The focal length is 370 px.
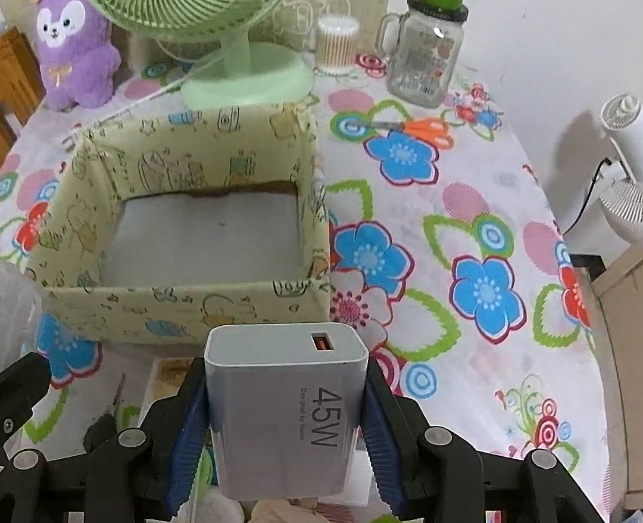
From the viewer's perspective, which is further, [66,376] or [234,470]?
[66,376]

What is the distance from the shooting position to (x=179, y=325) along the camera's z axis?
212mm

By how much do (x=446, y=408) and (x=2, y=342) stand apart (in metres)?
0.28

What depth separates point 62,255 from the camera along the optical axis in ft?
0.70

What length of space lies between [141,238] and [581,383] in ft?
1.41

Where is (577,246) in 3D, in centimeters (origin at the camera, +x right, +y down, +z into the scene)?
(93.0, -6.3, 109.3)

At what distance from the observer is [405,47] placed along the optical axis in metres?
0.38

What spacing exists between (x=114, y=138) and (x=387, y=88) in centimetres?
34.5

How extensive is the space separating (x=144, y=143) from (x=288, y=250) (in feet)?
0.49

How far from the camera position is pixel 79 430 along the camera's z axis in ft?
0.72

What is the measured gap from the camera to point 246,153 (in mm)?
286

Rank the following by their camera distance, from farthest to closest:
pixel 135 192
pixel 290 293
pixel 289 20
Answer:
pixel 289 20, pixel 135 192, pixel 290 293

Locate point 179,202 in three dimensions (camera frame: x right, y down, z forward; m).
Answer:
(-0.132, -0.056, 0.322)

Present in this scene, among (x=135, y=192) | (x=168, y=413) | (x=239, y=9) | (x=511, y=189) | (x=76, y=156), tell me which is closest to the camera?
(x=168, y=413)

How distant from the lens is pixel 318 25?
1.332 ft

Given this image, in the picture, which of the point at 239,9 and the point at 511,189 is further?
the point at 511,189

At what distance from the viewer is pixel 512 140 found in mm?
420

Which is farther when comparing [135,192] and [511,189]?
[511,189]

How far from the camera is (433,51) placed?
36.0 centimetres

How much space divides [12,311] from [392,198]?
1.057 feet

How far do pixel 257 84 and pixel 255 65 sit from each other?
0.140ft

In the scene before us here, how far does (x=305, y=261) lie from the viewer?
246 mm

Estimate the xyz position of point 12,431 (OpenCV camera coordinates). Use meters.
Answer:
(-0.095, 0.053, 0.075)
